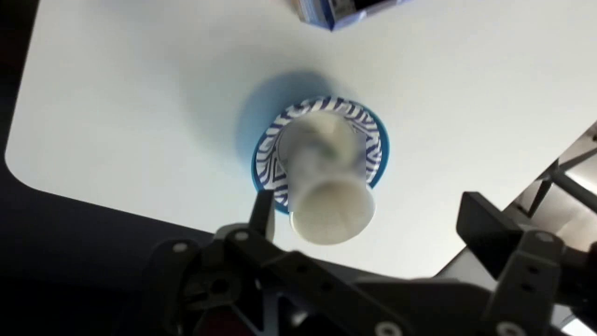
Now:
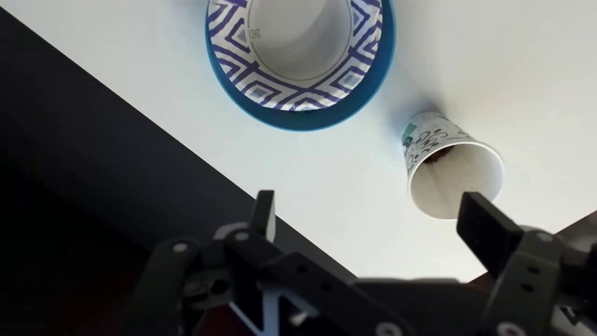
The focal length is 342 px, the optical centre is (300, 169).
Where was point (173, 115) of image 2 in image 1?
[219, 222]
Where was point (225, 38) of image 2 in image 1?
[271, 181]
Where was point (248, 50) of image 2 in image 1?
[283, 177]
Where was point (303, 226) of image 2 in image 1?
[335, 259]
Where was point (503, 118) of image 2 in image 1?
[461, 147]
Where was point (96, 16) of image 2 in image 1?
[143, 178]
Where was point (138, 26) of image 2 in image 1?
[179, 174]
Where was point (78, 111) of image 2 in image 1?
[95, 218]
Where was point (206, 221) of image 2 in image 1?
hidden
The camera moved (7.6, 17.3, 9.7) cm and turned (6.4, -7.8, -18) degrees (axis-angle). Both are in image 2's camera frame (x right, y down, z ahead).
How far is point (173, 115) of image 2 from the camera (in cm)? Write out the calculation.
In image 1: (219, 222)
Lens distortion: small
With the camera's turn undone = (219, 222) rotated by (-6.4, 7.8, 18) degrees = (247, 239)
Disparity in y = 239 - 115 = 124 px
Pixels from centre = 239 - 169 = 70 px
Depth = (focal length * move down - pixels from centre * move ahead) / disparity = (342 * 17.3 - 70 * 9.7) / 124 = (5916.6 - 679) / 124 = 5237.6 / 124 = 42.2 cm
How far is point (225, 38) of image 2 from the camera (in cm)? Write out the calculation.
In image 1: (271, 181)
Lens distortion: small
With the camera's turn undone = (271, 181) rotated by (-6.4, 7.8, 18) degrees = (309, 217)
Disparity in y = 217 - 38 = 179 px
Pixels from centre = 217 - 169 = 48 px
Depth = (focal length * move down - pixels from centre * move ahead) / disparity = (342 * 17.3 - 48 * 9.7) / 179 = (5916.6 - 465.6) / 179 = 5451 / 179 = 30.5 cm
